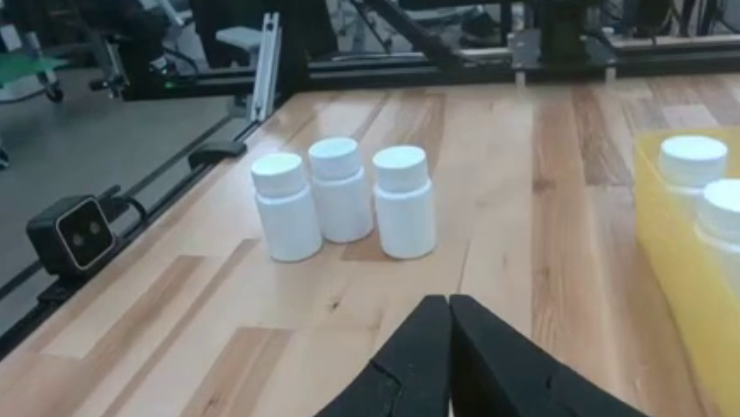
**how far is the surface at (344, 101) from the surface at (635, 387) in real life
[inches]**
around 21.3in

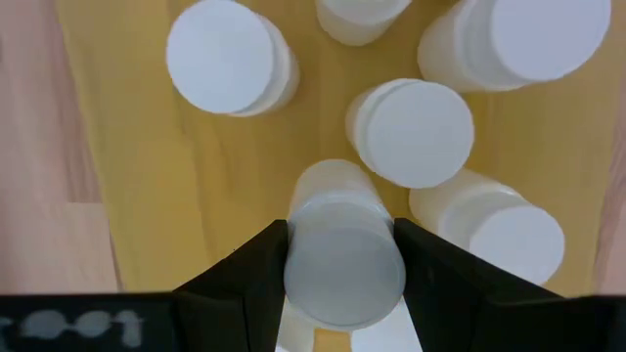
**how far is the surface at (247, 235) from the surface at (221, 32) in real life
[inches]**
around 4.8in

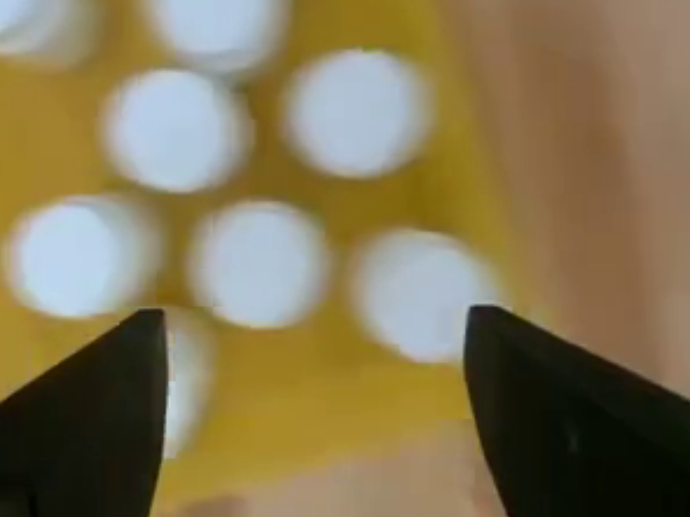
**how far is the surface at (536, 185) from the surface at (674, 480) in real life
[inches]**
around 9.6in

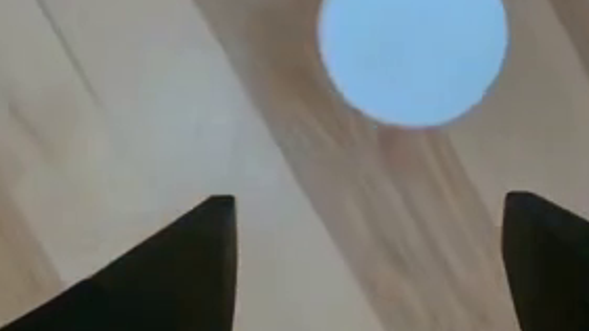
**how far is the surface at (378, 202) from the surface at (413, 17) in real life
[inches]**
around 3.7in

